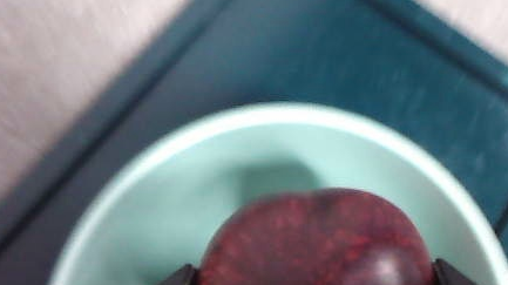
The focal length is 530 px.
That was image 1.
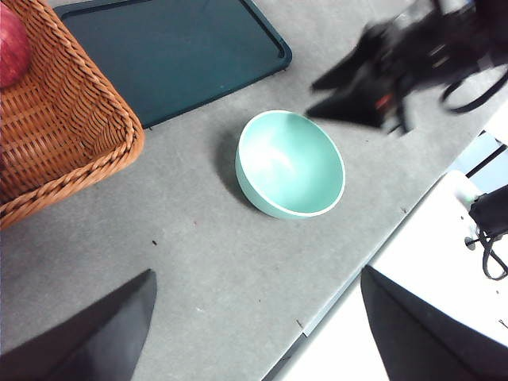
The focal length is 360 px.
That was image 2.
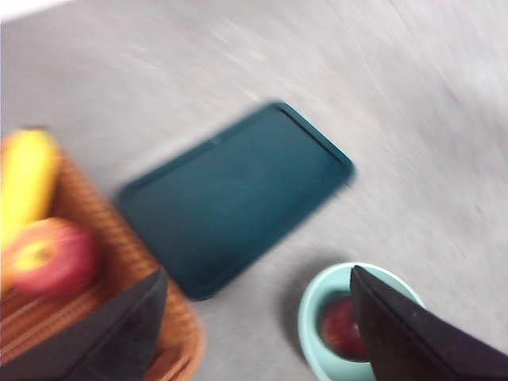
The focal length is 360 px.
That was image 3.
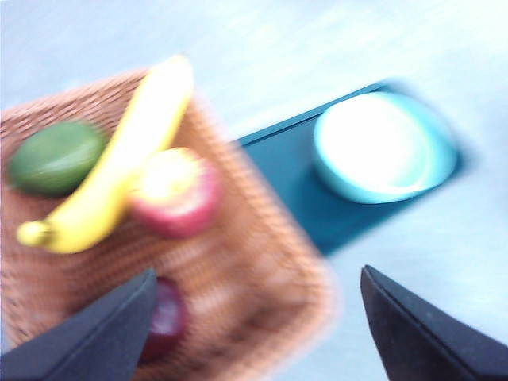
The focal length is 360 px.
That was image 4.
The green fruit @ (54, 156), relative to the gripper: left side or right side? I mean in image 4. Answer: left
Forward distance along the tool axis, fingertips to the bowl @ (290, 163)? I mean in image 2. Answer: 30.7 cm
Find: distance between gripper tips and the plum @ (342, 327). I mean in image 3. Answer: 22.6 cm
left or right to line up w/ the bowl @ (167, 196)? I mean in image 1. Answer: left
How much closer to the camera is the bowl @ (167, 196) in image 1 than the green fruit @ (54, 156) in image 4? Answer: 14.3 cm
